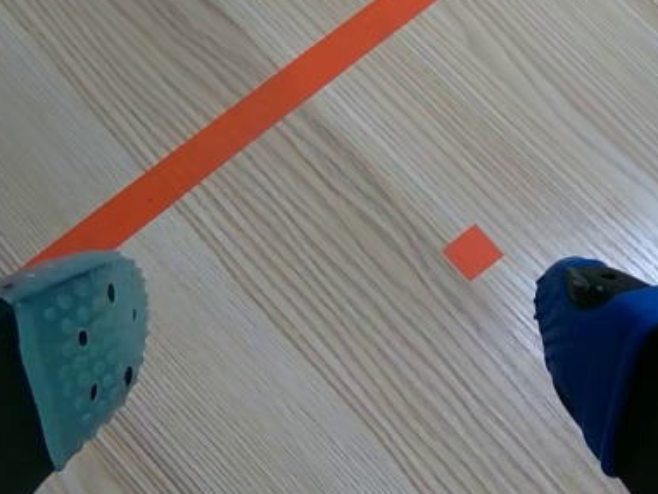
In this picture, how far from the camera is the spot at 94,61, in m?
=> 0.340 m
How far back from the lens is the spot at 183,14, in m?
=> 0.344 m
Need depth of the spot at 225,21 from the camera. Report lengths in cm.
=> 34.2 cm
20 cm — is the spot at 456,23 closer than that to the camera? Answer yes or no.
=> No
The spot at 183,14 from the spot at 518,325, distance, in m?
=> 0.221 m
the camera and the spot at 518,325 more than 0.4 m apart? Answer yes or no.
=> No
